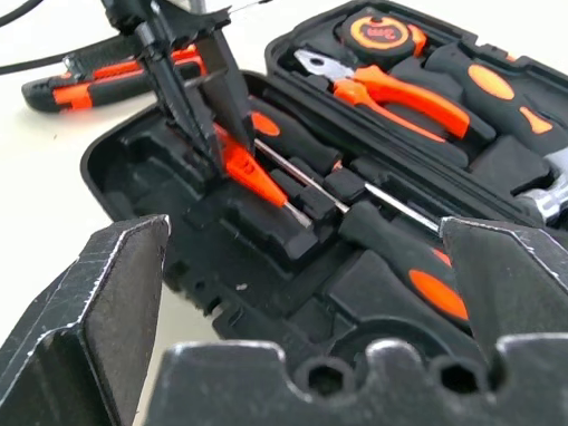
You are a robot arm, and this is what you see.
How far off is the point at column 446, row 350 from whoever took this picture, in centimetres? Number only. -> 19.1
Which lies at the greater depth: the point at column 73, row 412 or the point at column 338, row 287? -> point at column 338, row 287
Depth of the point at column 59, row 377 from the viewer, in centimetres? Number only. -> 5.8
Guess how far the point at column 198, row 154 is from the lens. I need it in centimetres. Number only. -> 24.7
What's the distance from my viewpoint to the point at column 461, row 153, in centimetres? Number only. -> 25.9
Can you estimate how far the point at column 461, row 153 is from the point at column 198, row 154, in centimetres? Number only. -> 15.2
